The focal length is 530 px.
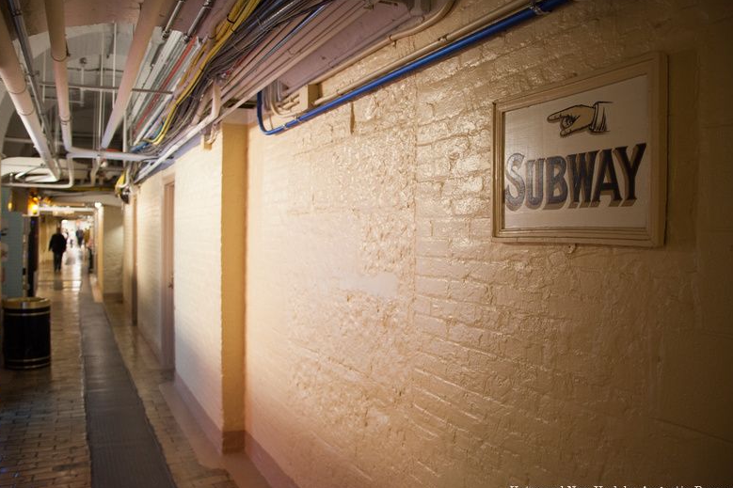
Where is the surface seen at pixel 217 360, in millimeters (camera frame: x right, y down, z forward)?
(-1296, 1017, 4646)

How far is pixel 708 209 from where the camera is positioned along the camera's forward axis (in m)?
1.25

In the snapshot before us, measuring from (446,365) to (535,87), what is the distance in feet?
3.50

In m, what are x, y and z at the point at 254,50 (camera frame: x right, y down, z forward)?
(-0.62, -1.08, 2.98)

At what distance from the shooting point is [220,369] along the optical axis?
14.9 feet

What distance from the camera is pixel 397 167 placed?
2.46 m

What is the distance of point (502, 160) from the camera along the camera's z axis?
5.92 ft

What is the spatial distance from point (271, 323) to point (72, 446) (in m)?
2.23

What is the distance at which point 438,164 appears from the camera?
2158mm

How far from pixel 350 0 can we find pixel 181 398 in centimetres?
506

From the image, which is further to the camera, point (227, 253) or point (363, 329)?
point (227, 253)

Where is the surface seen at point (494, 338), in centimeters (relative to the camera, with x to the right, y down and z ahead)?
(44, 33, 186)

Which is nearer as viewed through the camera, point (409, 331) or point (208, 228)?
point (409, 331)

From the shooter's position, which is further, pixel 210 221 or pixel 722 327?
pixel 210 221

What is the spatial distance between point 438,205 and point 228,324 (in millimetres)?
2921

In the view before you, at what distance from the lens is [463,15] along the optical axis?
2014mm

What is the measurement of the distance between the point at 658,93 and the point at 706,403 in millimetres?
750

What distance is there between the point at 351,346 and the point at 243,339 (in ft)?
6.55

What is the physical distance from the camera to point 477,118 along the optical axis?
1960 millimetres

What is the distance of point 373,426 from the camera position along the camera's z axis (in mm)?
2626

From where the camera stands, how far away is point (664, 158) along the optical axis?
132 centimetres

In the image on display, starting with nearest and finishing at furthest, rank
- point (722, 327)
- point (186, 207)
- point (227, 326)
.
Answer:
point (722, 327) < point (227, 326) < point (186, 207)

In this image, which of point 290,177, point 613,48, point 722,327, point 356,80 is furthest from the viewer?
point 290,177
